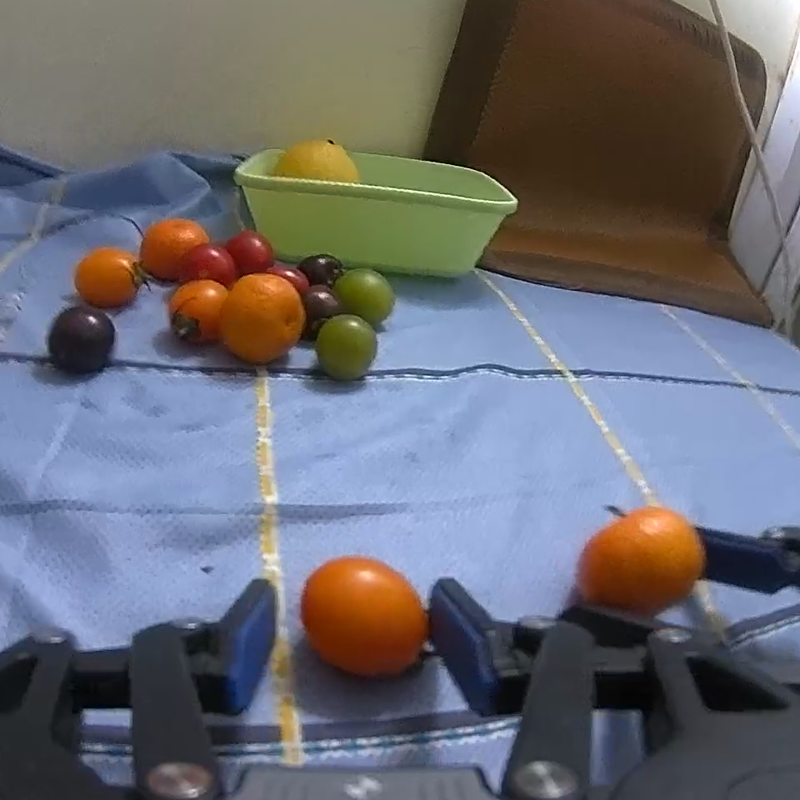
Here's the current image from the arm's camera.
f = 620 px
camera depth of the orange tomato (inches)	5
